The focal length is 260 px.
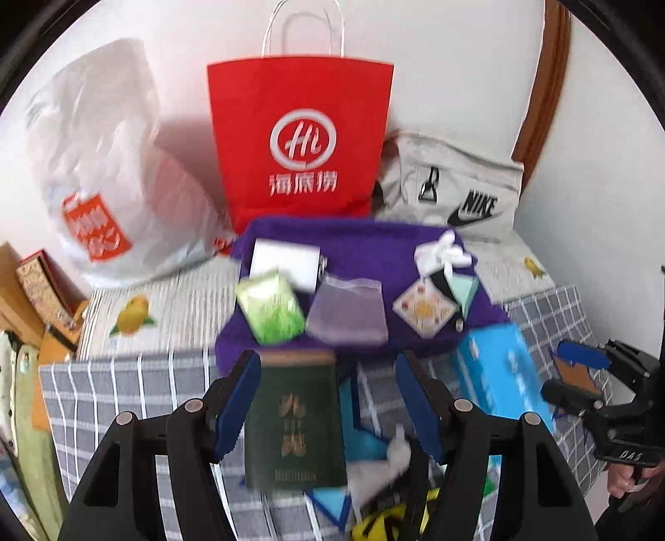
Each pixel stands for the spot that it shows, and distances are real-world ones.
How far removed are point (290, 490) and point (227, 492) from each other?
0.280 ft

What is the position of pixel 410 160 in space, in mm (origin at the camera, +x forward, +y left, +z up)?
(364, -134, 211)

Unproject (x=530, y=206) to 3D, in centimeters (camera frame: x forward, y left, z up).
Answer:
(53.8, -58.4, 23.9)

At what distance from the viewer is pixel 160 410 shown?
0.211 meters

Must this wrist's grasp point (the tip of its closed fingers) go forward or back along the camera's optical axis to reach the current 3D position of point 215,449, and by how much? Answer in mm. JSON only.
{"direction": "back", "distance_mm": 68}

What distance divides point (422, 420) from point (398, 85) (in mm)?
507

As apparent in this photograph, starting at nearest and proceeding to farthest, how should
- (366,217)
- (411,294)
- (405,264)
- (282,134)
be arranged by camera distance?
(282,134), (411,294), (405,264), (366,217)

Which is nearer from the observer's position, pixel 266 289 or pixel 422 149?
pixel 266 289

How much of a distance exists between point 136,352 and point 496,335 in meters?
0.440

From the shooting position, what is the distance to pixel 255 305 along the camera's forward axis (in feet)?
0.855

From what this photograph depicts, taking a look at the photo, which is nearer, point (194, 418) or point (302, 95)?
point (194, 418)

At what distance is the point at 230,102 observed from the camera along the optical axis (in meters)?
0.225

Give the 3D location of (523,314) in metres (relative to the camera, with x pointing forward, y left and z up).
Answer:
(0.328, -0.320, -0.042)

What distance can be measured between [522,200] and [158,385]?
912 mm

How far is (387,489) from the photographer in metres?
0.181

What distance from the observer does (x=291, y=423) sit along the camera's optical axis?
0.178m

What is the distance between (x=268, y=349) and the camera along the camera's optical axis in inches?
8.65

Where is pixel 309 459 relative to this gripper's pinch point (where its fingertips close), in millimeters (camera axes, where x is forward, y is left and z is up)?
(31, 14, -94)

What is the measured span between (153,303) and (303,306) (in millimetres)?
215

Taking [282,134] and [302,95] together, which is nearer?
[302,95]

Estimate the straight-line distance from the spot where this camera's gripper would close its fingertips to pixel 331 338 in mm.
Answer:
127

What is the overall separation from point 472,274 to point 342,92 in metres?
0.308

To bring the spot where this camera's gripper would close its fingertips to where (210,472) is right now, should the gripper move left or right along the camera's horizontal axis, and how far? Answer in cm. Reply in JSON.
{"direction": "left", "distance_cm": 3.4}

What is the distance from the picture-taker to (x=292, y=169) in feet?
1.046

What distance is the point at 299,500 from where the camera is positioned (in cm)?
18.2

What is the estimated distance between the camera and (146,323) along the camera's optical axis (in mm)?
279

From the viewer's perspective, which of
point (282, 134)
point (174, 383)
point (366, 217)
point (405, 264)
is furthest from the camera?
point (366, 217)
